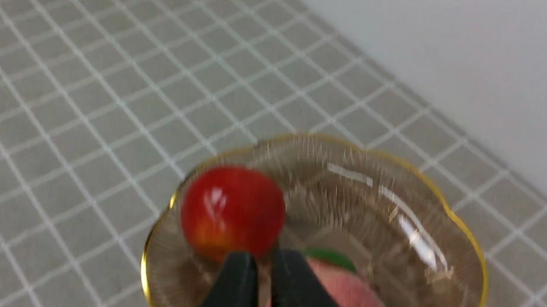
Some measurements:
Depth-wise, of the point at x=495, y=284 and the point at x=38, y=74, the nearer is the point at x=495, y=284.
The extra depth of the point at x=4, y=17 over the point at x=26, y=291 is 160 mm.
The camera sees the point at x=138, y=114 at a depth of 487 mm.
In camera coordinates, the point at x=35, y=241 has a depth of 407 mm.
Measured from the camera, the point at x=499, y=103 is 450 mm away.
The distance of the point at x=138, y=114 from the point at x=26, y=291 is about 182 mm.
